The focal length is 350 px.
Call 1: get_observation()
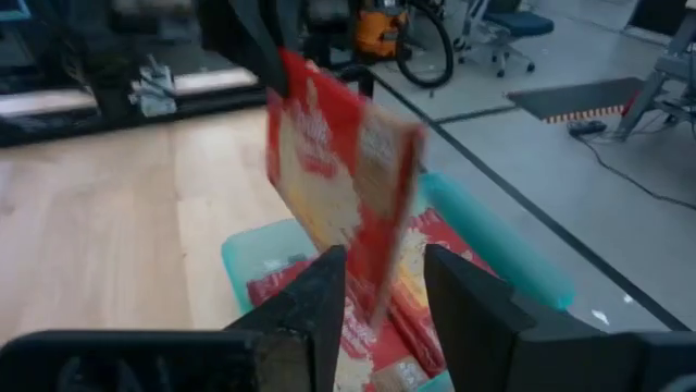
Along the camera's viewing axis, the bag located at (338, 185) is 17.3 centimetres out.
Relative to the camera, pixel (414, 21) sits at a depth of 338.2 centimetres.
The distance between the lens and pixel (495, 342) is 6.4 centimetres.
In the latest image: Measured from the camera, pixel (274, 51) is 21.7 centimetres away.
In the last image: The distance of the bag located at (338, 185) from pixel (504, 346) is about 12.0 centimetres.
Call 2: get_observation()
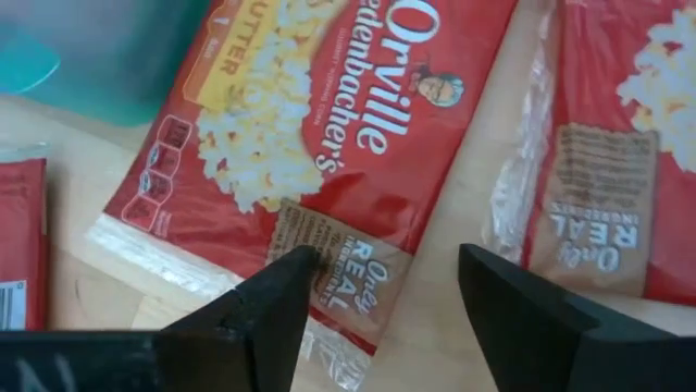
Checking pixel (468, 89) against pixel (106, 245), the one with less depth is pixel (468, 89).
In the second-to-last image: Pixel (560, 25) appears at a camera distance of 416.3 centimetres.
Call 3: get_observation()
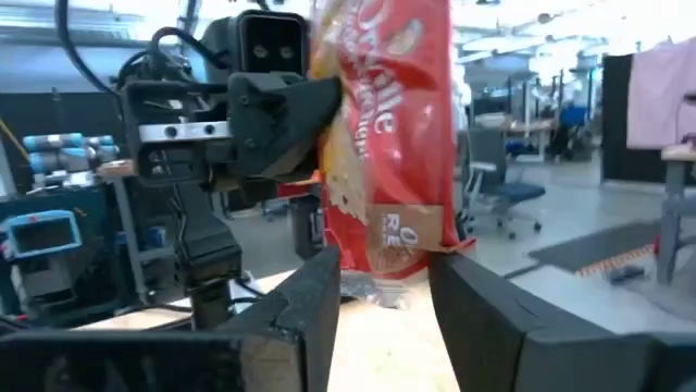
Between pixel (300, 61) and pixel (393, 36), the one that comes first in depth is pixel (393, 36).
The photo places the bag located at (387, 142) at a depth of 10.7 centimetres.
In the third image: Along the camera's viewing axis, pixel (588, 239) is 291.2 centimetres out.
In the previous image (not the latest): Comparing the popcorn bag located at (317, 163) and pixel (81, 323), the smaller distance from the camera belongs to the popcorn bag located at (317, 163).
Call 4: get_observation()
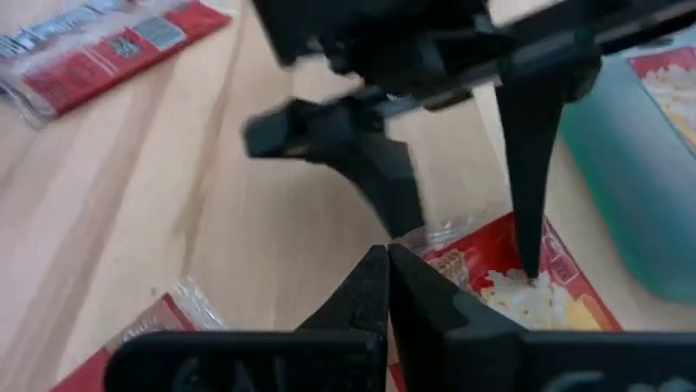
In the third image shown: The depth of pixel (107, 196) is 213.8 centimetres.
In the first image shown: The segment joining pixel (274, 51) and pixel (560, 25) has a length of 510.2 centimetres.
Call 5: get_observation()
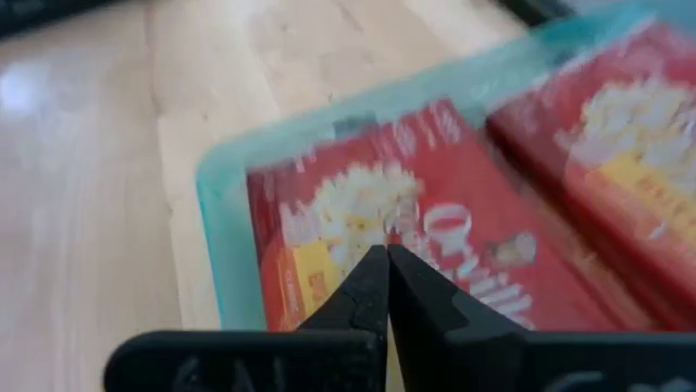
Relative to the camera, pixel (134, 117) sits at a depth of 27.4 centimetres.
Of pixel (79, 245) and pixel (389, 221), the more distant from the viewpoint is pixel (79, 245).
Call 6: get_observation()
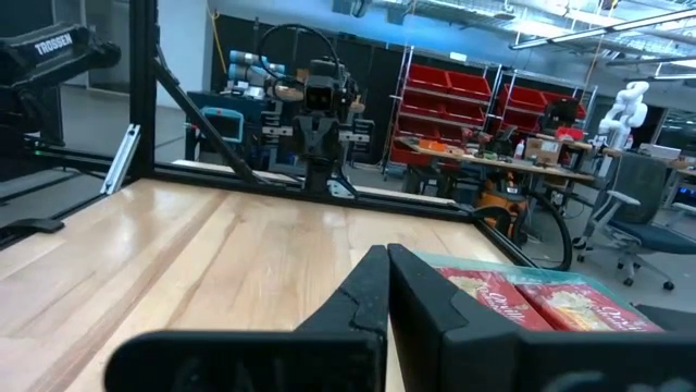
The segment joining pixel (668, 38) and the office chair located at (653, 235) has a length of 331.5 centimetres.
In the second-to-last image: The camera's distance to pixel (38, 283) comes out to 20.8 centimetres.
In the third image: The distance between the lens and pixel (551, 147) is 524.4 centimetres.
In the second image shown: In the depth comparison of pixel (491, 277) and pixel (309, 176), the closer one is pixel (491, 277).
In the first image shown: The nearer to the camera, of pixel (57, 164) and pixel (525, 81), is pixel (57, 164).
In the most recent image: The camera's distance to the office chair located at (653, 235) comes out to 276.5 centimetres.
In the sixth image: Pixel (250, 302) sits 38.8 centimetres from the camera.
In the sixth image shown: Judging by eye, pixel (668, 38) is 444.6 centimetres from the camera.
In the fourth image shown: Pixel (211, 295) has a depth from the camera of 17.3 centimetres.
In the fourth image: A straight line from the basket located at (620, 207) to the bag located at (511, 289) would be 10.1 centimetres long.
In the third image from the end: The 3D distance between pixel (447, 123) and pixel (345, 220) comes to 10.7 centimetres.
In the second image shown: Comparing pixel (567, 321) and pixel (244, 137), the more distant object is pixel (244, 137).
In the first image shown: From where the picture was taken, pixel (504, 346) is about 6.1 centimetres away.
